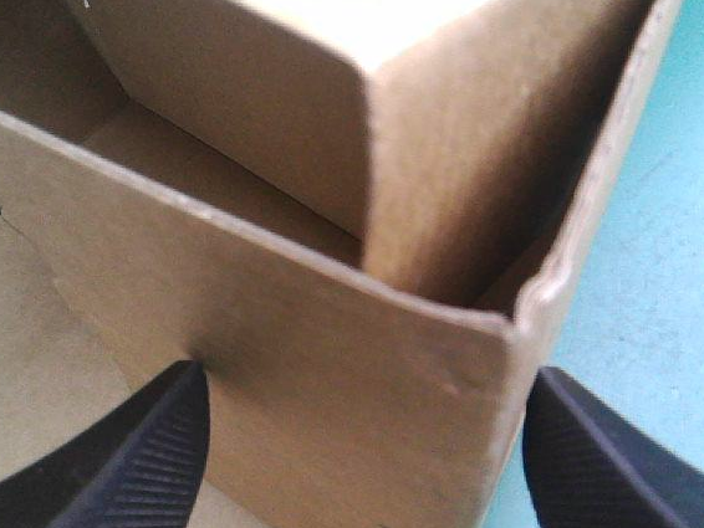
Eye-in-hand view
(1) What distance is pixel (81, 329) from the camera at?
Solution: It's roughly 0.288 m from the lens.
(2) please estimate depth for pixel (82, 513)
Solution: Roughly 0.072 m from the viewpoint.
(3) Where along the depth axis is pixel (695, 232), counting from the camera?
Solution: Maybe 0.282 m.
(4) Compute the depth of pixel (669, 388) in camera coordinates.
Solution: It's about 0.244 m away.
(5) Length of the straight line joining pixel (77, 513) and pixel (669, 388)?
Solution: The distance is about 0.234 m.
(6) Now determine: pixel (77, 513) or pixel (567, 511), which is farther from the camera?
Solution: Looks like pixel (567, 511).
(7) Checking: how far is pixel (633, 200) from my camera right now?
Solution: 0.296 m from the camera.
